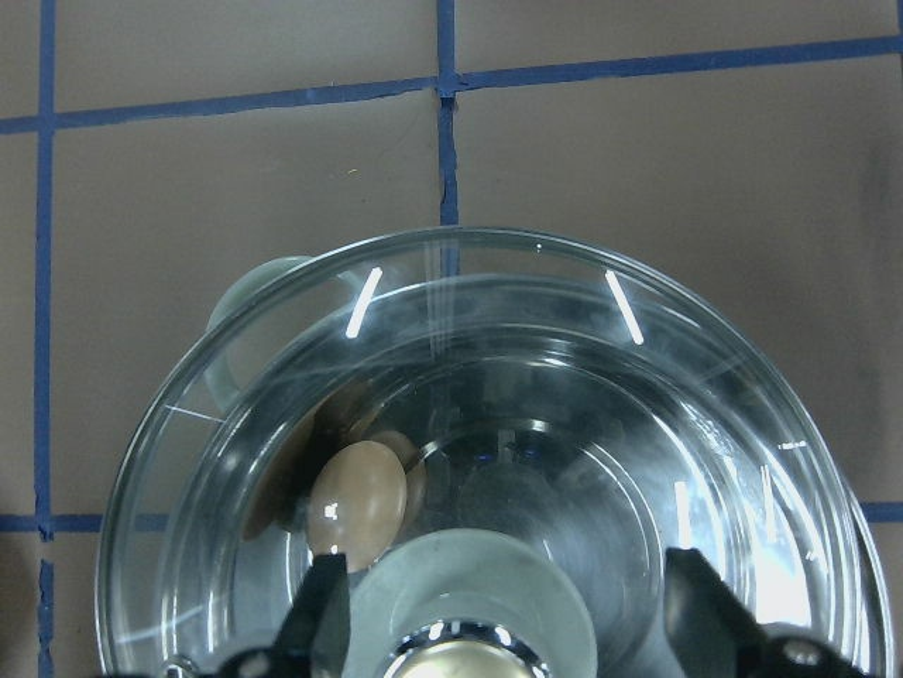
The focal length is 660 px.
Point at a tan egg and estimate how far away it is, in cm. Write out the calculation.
Position in the image: (359, 495)
Edges: (315, 482), (399, 524)
Size in pixels = √((399 - 315)² + (524 - 482)²) = 94 px
Physical size ≈ 4.1 cm
Depth = focal length × physical size / size in pixels = 660 × 4.1 / 94 = 28.8 cm
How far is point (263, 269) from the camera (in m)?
0.240
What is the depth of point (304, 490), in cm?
27.7
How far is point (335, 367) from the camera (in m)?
0.239
